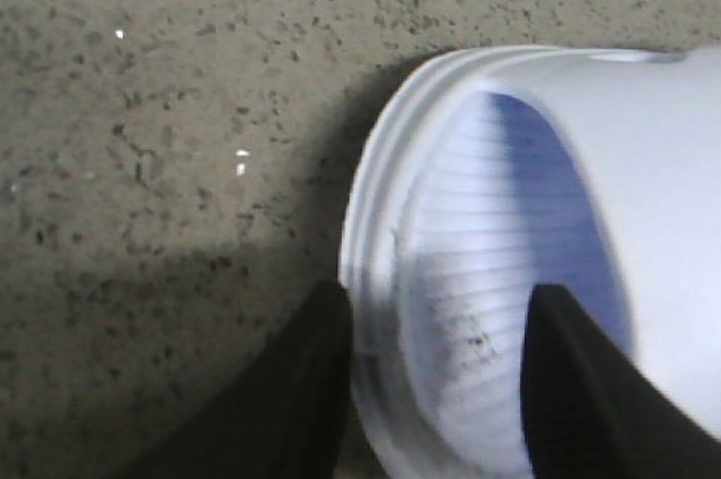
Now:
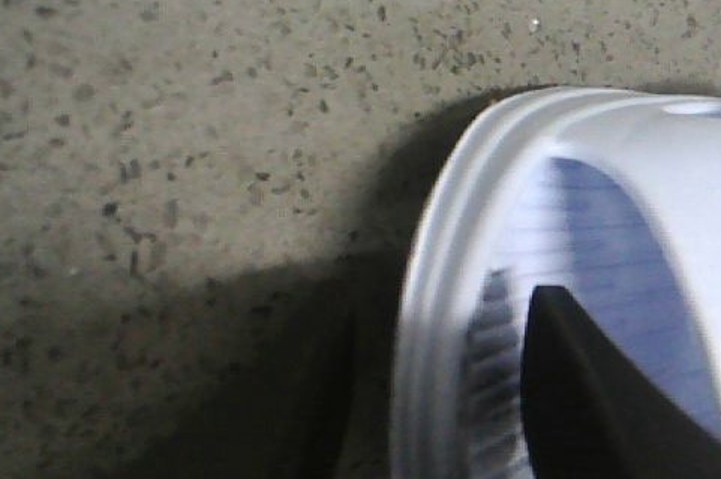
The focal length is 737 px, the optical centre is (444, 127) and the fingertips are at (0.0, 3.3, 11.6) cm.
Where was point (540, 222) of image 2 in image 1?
[479, 151]
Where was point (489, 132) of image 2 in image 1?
[431, 75]
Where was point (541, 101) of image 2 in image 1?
[482, 52]
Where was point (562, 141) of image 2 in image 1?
[491, 78]
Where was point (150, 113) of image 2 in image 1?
[148, 56]
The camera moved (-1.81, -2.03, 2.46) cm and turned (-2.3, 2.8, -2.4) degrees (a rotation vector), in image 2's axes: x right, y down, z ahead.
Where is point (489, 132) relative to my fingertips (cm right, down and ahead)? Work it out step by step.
Match in image 1: (431, 75)
Lens distortion: small
Without the rotation = (431, 75) rotated by (2.3, -2.8, 2.4) degrees = (398, 44)
Parallax in x = 398 − 489 = -91 px
Pixels from centre = 398 − 444 = -46 px
Depth = (focal length × move right − pixels from centre × move ahead) / parallax = (737 × (-1.81) − (-46) × 2.46) / (-91) = (-1333.97 − (-113.16)) / (-91) = -1220.81 / (-91) = 13.4 cm
Right of the camera = (x − centre x) × depth / focal length = (489 − 444) × 13.4 / 737 = 0.8 cm
Down from the camera = (y − centre y) × depth / focal length = (132 − 127) × 13.4 / 737 = 0.1 cm
From the fingertips = (right, down, depth) − fingertips = (0.8, 0.1, 13.4) − (0.0, 3.3, 11.6) = (0.8, -3.2, 1.8) cm
Is that point where the fingertips would close? no
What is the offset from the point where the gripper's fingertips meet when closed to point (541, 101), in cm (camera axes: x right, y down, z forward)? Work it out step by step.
Match in image 1: (482, 52)
Lens distortion: small
Without the rotation = (482, 52) rotated by (2.3, -2.8, 2.4) degrees = (450, 23)
Parallax in x = 450 − 541 = -91 px
Pixels from centre = 450 − 444 = 6 px
Depth = (focal length × move right − pixels from centre × move ahead) / parallax = (737 × (-1.81) − 6 × 2.46) / (-91) = (-1333.97 − 14.76) / (-91) = -1348.73 / (-91) = 14.8 cm
Right of the camera = (x − centre x) × depth / focal length = (541 − 444) × 14.8 / 737 = 1.9 cm
Down from the camera = (y − centre y) × depth / focal length = (101 − 127) × 14.8 / 737 = -0.5 cm
From the fingertips = (right, down, depth) − fingertips = (1.9, -0.5, 14.8) − (0.0, 3.3, 11.6) = (1.9, -3.8, 3.2) cm
Is that point where the fingertips would close? no
